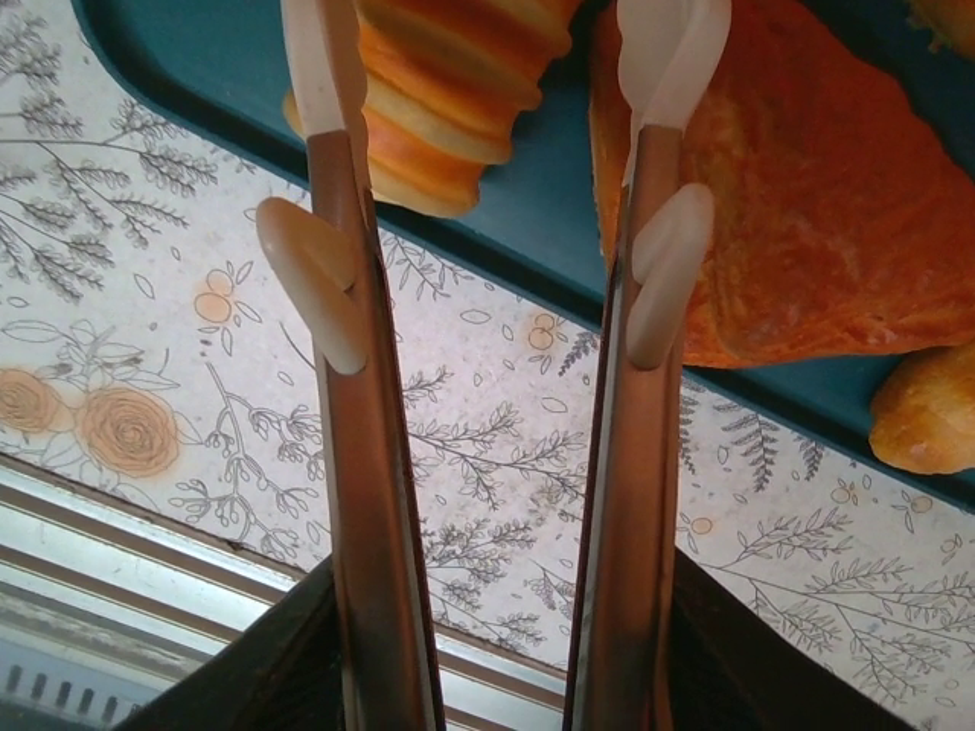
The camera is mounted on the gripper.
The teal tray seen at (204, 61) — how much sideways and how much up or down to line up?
left: 0.088m, up: 0.075m
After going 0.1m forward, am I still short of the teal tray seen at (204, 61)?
yes
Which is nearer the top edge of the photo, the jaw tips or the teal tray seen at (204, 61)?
the teal tray seen at (204, 61)
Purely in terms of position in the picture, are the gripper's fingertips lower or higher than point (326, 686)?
higher
